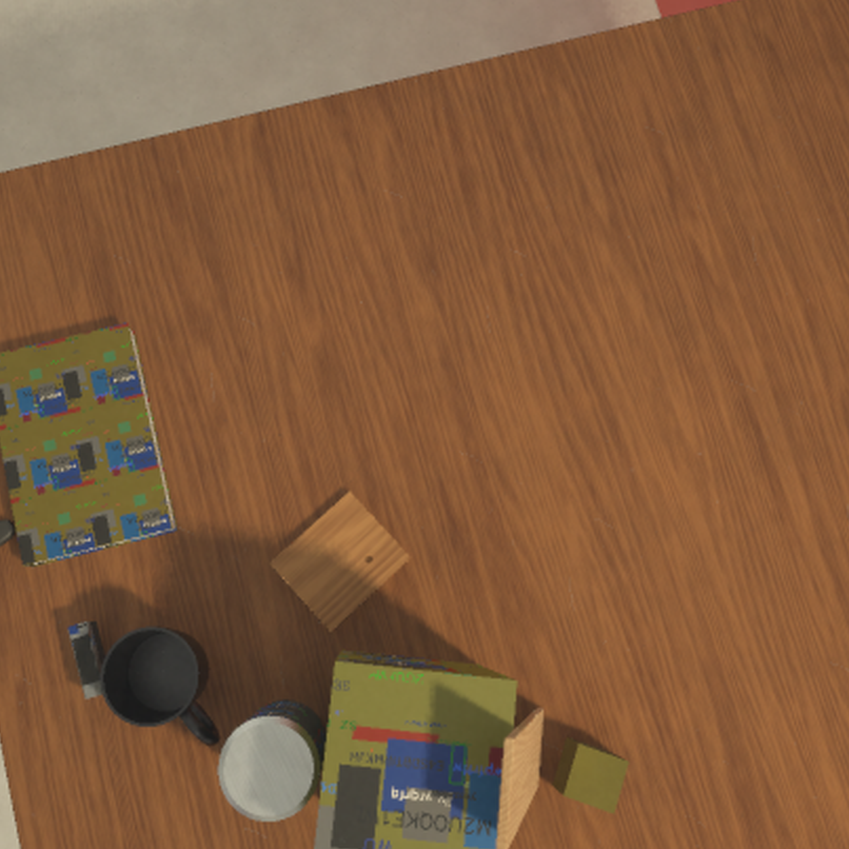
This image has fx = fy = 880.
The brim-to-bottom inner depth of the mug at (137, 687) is 5.8 centimeters.
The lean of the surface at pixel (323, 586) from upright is 90 deg.
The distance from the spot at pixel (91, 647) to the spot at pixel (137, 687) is 5.0 centimeters.
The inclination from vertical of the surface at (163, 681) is 90 deg.
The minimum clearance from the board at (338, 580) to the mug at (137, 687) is 8.2 centimeters.
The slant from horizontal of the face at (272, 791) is 0 deg.
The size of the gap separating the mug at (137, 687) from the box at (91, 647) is 1.0 centimeters.
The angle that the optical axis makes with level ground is 77 deg.
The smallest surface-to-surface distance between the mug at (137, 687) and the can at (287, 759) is 1.3 centimeters.
